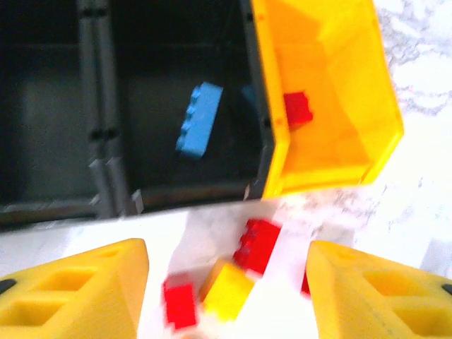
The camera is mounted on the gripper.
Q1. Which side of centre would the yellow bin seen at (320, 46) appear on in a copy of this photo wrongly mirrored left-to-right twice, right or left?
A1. right

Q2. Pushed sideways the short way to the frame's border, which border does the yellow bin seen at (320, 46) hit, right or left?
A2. right

